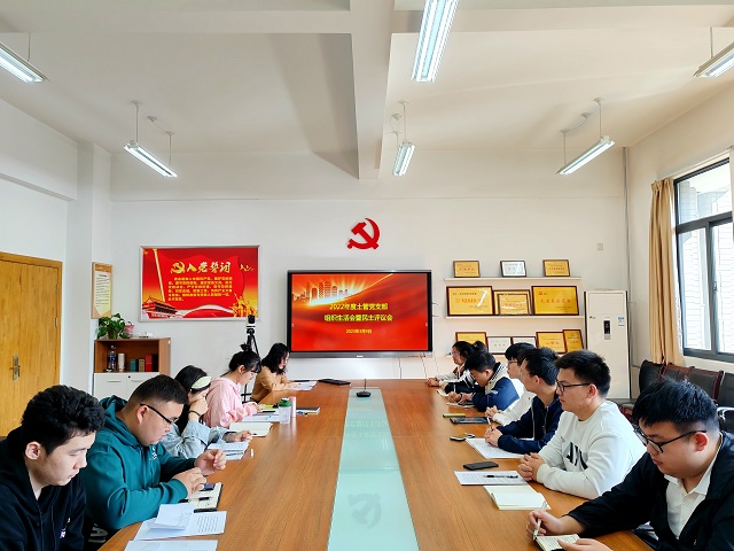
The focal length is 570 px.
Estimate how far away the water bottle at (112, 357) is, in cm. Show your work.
Edges: (112, 345), (111, 372)
Actual size ~ 31.9 cm
Size in pixels = sqrt((112 - 111)**2 + (372 - 345)**2) = 27 px
Depth = focal length * actual size / size in pixels = 570 * 31.9 / 27 = 673.4 cm
